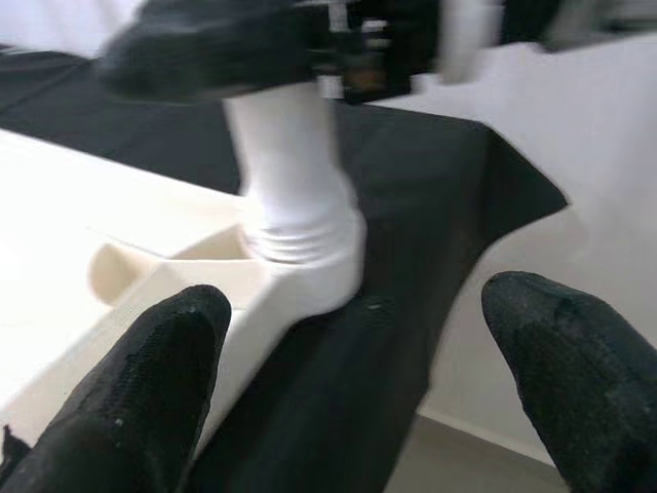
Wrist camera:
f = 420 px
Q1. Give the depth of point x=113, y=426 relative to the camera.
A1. 0.061m

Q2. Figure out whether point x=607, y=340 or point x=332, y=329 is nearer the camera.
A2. Point x=607, y=340

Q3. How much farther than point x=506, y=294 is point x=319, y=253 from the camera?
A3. 0.135m

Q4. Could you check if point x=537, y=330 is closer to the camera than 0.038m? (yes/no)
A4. No

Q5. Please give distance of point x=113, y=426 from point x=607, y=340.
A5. 0.078m

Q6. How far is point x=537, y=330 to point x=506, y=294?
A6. 0.015m

